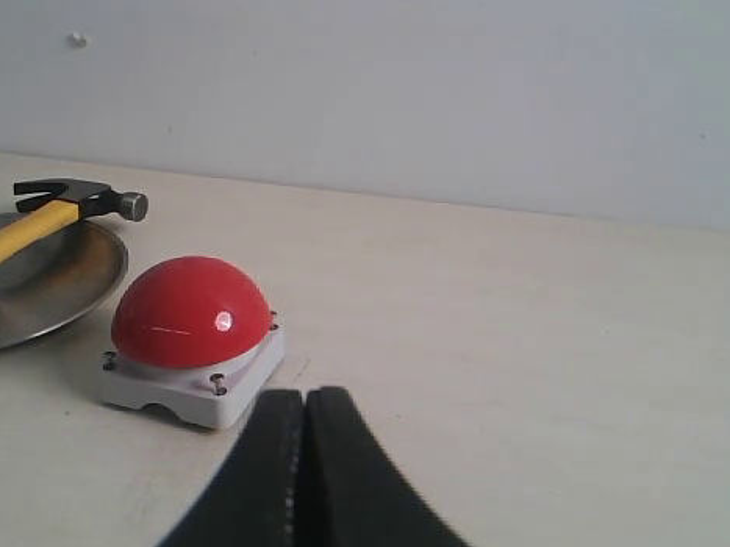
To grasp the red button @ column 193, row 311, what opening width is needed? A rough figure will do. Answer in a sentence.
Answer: The width of the red button @ column 193, row 311 is 0.09 metres.
